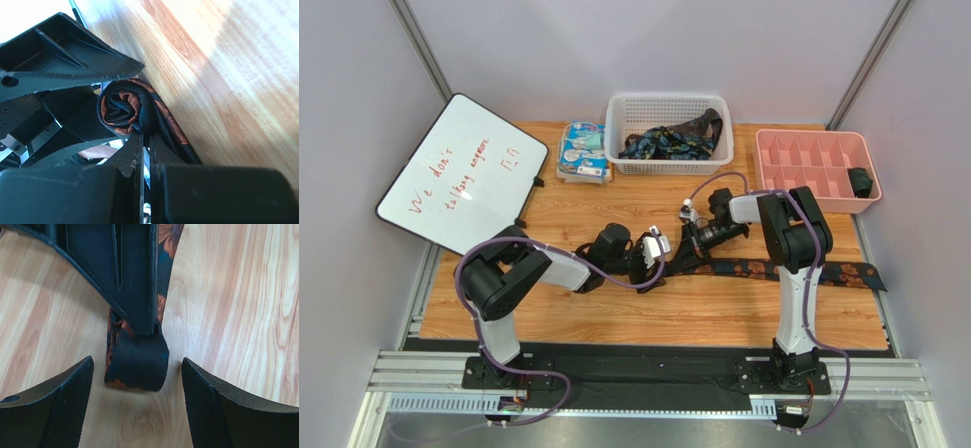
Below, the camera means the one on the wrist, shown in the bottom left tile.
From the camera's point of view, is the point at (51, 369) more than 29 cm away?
no
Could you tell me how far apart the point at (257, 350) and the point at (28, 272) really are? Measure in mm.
198
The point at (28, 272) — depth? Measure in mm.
164
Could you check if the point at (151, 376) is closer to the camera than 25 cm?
yes
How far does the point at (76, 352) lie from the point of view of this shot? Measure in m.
0.153
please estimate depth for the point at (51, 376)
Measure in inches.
5.8
